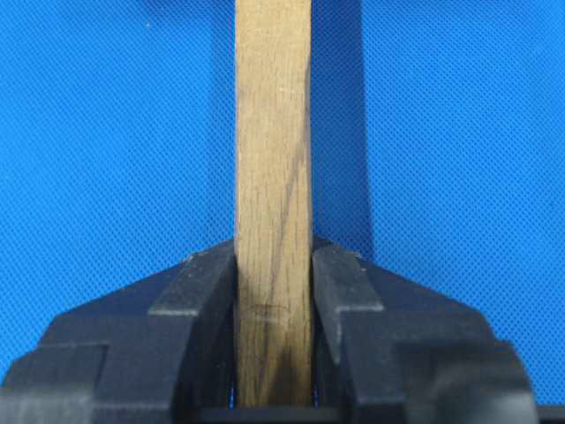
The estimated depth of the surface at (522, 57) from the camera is 0.171 metres.
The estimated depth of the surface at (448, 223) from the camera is 0.160 metres.
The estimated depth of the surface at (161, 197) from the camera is 0.162 metres.
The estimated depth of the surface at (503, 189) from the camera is 0.162 metres.
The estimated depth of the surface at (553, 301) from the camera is 0.154 metres.
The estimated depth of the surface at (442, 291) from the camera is 0.156 metres.
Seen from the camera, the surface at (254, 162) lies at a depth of 0.135 metres.
